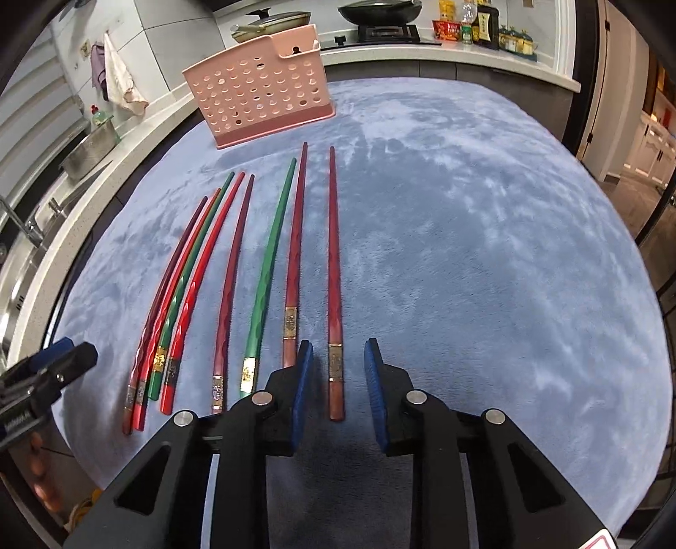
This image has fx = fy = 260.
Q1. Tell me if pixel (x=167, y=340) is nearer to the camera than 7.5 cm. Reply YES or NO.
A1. NO.

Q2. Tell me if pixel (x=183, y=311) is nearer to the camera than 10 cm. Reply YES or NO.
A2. NO.

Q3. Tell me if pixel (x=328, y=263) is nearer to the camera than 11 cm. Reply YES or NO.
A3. NO.

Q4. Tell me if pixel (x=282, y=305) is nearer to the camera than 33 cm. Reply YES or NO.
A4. YES.

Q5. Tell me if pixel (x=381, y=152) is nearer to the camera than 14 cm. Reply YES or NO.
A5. NO.

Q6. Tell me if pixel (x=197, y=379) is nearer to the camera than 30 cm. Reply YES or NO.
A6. YES.

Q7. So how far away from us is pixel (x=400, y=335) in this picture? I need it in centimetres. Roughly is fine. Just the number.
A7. 13

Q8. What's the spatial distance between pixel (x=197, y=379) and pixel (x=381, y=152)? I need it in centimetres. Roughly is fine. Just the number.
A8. 24

